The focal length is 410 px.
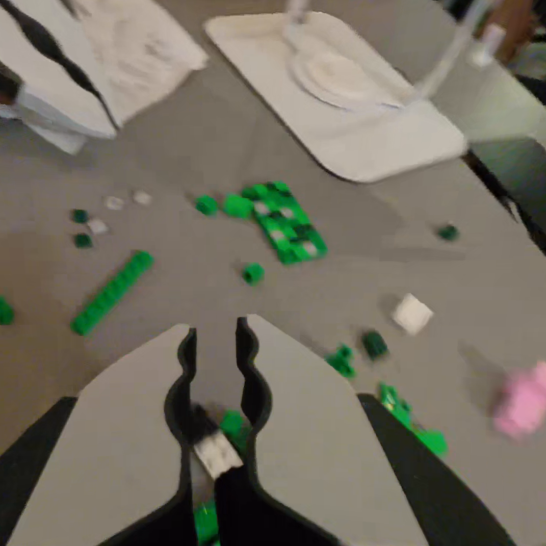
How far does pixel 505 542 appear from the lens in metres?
0.062

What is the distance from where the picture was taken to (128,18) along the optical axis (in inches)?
14.20

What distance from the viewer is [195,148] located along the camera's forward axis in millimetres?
317

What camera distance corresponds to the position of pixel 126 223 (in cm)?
25.3

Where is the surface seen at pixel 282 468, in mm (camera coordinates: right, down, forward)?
(1, 37, 71)

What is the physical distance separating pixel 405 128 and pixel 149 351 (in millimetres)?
366

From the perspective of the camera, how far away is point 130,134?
30.5cm

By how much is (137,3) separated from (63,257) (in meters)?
0.246

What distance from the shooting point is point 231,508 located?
0.161 metres

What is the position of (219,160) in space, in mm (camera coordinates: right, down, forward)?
(-42, -76, 316)

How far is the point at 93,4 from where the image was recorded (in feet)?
1.169

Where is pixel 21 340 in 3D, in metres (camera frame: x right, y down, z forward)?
(-0.124, 0.033, 0.185)

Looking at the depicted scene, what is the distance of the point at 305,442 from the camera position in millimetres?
78

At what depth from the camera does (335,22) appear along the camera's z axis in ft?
1.654
